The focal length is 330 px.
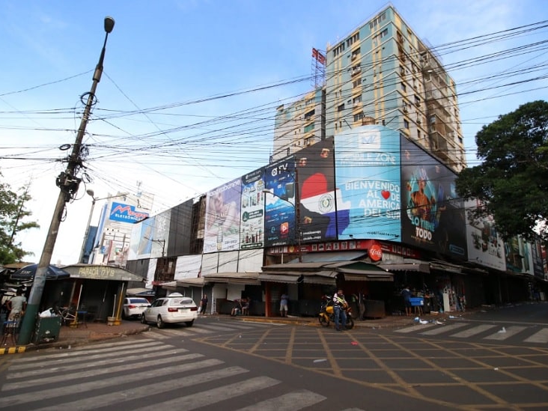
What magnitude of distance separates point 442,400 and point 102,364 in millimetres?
7097

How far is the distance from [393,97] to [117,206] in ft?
185

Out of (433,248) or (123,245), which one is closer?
(433,248)

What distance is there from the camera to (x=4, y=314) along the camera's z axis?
22801 mm

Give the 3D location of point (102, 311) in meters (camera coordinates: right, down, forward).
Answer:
(-9.43, 5.83, 17.88)

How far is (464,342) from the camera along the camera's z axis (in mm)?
10724

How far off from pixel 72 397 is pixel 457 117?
63053mm

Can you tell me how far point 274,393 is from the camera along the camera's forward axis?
17.6 feet

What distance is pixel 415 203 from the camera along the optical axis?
25.7 meters

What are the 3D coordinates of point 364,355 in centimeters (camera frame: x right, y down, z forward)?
(229, 382, 852)

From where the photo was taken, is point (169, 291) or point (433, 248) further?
point (169, 291)

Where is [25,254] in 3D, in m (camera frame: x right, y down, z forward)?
(-25.00, 4.96, 32.49)

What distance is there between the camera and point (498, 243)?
4077 centimetres

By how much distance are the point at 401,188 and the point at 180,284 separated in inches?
837

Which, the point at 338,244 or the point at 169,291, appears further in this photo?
the point at 169,291

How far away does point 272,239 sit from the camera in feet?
92.8

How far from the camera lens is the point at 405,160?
25539mm

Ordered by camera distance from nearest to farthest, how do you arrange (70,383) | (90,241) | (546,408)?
(546,408)
(70,383)
(90,241)

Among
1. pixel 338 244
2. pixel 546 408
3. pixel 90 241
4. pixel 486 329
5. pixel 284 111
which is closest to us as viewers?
pixel 546 408

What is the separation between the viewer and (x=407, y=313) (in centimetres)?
1967

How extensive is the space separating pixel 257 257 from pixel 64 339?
18.8 meters

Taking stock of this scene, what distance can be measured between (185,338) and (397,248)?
1738cm

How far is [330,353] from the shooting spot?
8755 millimetres
